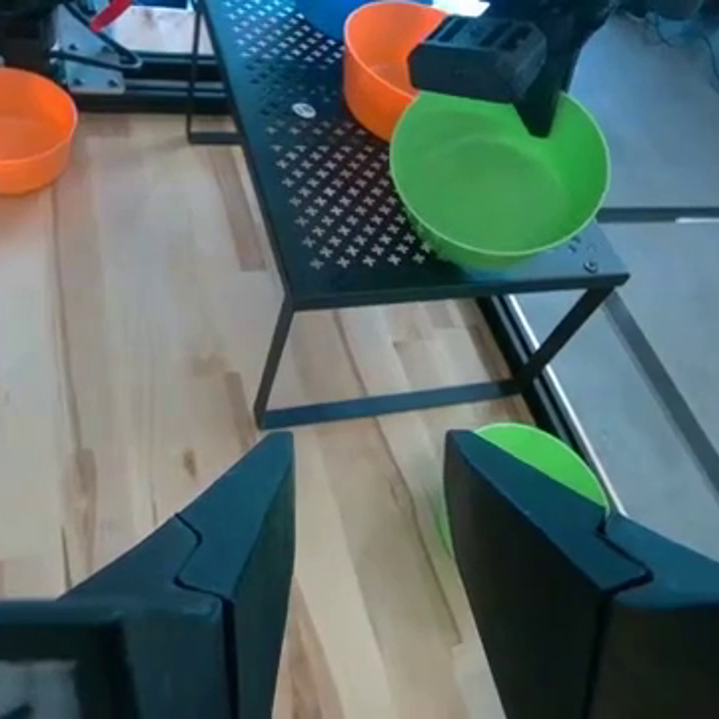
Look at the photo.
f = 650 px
> What would it take, sideways and vertically, for the arm to point at the green bowl @ 500,188?
96 mm right, 12 mm up
> Would the green bowl @ 500,188 remain out ahead of the end effector after it moves 500 mm forward? (yes/no)
No
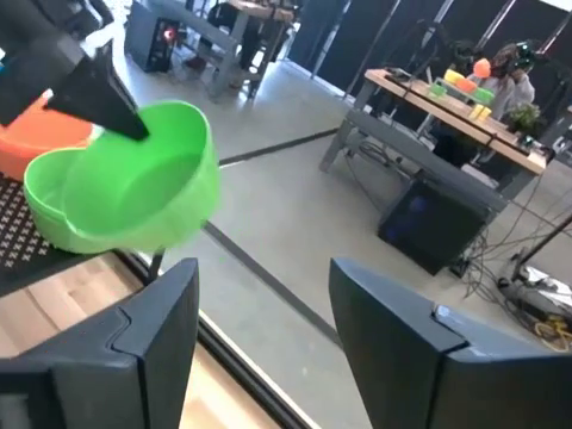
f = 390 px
> Would the green bowl @ 141,196 remain out ahead of the end effector after it moves 300 mm forward? (yes/no)
No
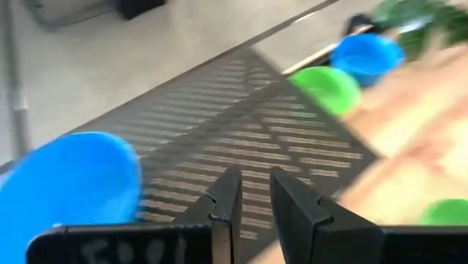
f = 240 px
> Would the green bowl @ 327,84 remain out ahead of the end effector after it moves 200 mm forward? (yes/no)
Yes
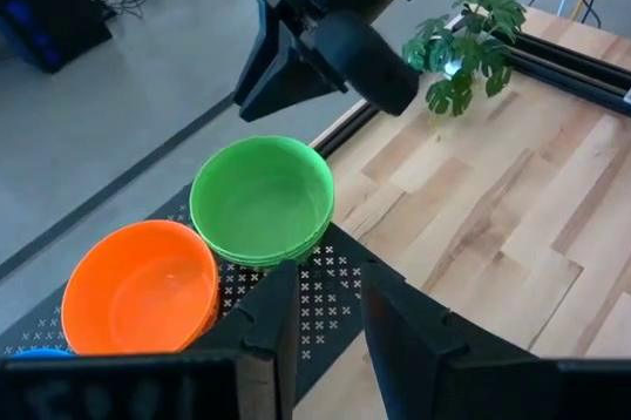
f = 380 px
> Would the green bowl @ 263,187 remain out ahead of the end effector after it moves 470 mm forward? (yes/no)
No
